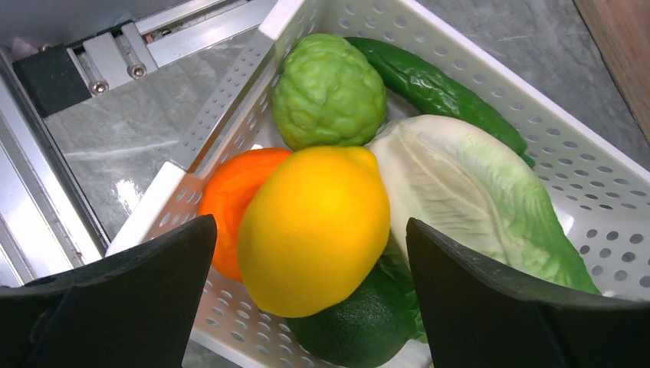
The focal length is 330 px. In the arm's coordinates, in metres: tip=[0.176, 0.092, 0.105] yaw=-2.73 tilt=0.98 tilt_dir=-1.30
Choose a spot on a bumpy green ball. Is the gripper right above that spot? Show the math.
Bumpy green ball: pixel (330, 90)
Spot straight below the gripper: (310, 224)
Offset right in the image ≈ 0.014 m
Offset up in the image ≈ 0.071 m
Image right, in the arm's axes = (cos(yaw), sin(yaw)) = (cos(-2.73), sin(-2.73)) = (-0.916, -0.400)
Image up, in the arm's axes = (-sin(yaw), cos(yaw)) = (0.400, -0.916)
Move = offset right × image right + offset up × image up = 0.014 × (-0.916, -0.400) + 0.071 × (0.400, -0.916) = (0.016, -0.071) m
Target = tip + move = (0.176, 0.092) + (0.016, -0.071) = (0.192, 0.021) m
Length of the move = √(0.016² + (-0.071)²) = 0.073 m
Lined up (within 0.02 m)? 0.073 ≥ 0.02, so no
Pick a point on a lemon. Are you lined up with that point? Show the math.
Lemon: pixel (314, 229)
Spot straight below the gripper: (310, 224)
Offset right in the image ≈ 0.001 m
Offset up in the image ≈ -0.002 m
Image right, in the arm's axes = (cos(yaw), sin(yaw)) = (cos(-2.73), sin(-2.73)) = (-0.916, -0.400)
Image up, in the arm's axes = (-sin(yaw), cos(yaw)) = (0.400, -0.916)
Move = offset right × image right + offset up × image up = 0.001 × (-0.916, -0.400) + (-0.002) × (0.400, -0.916) = (-0.002, 0.001) m
Target = tip + move = (0.176, 0.092) + (-0.002, 0.001) = (0.174, 0.093) m
Length of the move = √((-0.002)² + 0.001²) = 0.002 m
Lined up (within 0.02 m)? 0.002 < 0.02, so yes
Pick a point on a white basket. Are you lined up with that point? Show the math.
White basket: pixel (596, 183)
Spot straight below the gripper: (310, 224)
Offset right in the image ≈ 0.206 m
Offset up in the image ≈ 0.028 m
Image right, in the arm's axes = (cos(yaw), sin(yaw)) = (cos(-2.73), sin(-2.73)) = (-0.916, -0.400)
Image up, in the arm's axes = (-sin(yaw), cos(yaw)) = (0.400, -0.916)
Move = offset right × image right + offset up × image up = 0.206 × (-0.916, -0.400) + 0.028 × (0.400, -0.916) = (-0.177, -0.108) m
Target = tip + move = (0.176, 0.092) + (-0.177, -0.108) = (-0.001, -0.016) m
Length of the move = √((-0.177)² + (-0.108)²) = 0.207 m
Lined up (within 0.02 m)? 0.207 ≥ 0.02, so no
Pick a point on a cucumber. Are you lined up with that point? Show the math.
Cucumber: pixel (436, 95)
Spot straight below the gripper: (310, 224)
Offset right in the image ≈ 0.083 m
Offset up in the image ≈ 0.078 m
Image right, in the arm's axes = (cos(yaw), sin(yaw)) = (cos(-2.73), sin(-2.73)) = (-0.916, -0.400)
Image up, in the arm's axes = (-sin(yaw), cos(yaw)) = (0.400, -0.916)
Move = offset right × image right + offset up × image up = 0.083 × (-0.916, -0.400) + 0.078 × (0.400, -0.916) = (-0.045, -0.105) m
Target = tip + move = (0.176, 0.092) + (-0.045, -0.105) = (0.131, -0.013) m
Length of the move = √((-0.045)² + (-0.105)²) = 0.114 m
Lined up (within 0.02 m)? 0.114 ≥ 0.02, so no
